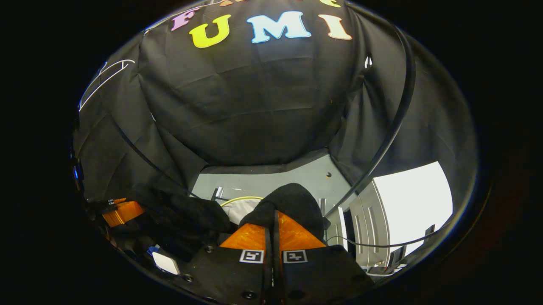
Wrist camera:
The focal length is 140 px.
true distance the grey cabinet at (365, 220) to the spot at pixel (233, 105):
88.4 cm
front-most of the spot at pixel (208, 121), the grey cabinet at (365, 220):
The grey cabinet at (365, 220)
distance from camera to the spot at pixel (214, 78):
58.8 cm
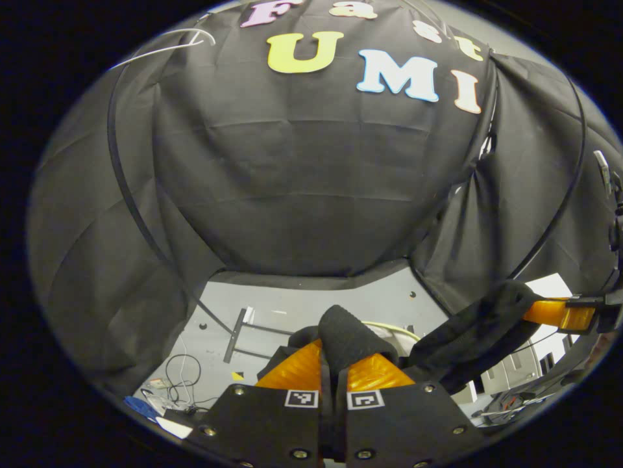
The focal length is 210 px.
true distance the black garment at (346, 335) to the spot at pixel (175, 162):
99.0 cm
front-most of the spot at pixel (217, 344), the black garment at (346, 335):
The black garment at (346, 335)
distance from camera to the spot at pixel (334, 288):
103.5 cm
